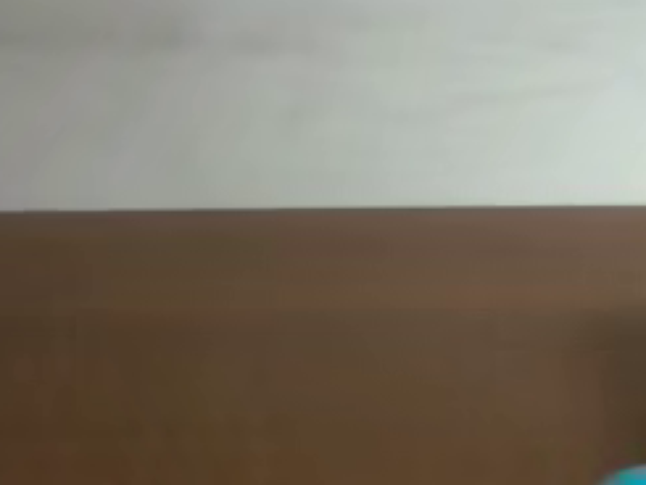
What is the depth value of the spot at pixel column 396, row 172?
Approx. 620 mm
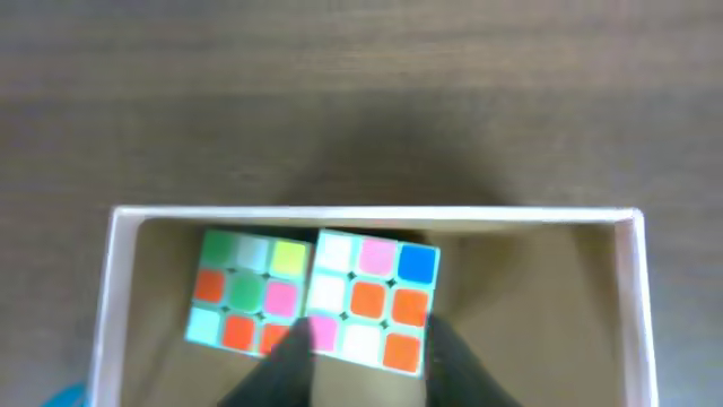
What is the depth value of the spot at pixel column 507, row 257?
Approx. 211 mm
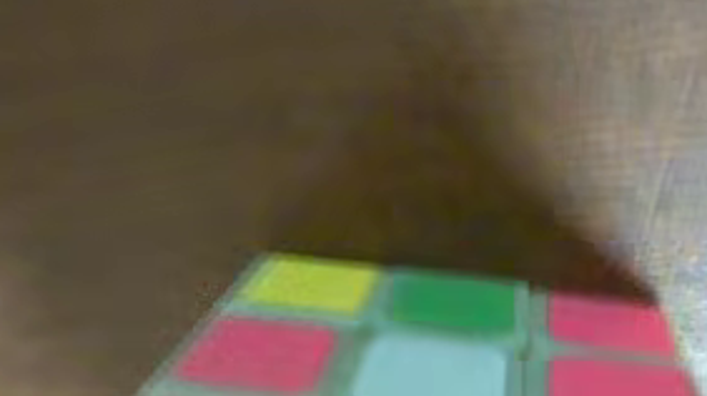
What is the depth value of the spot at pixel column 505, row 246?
Approx. 107 mm
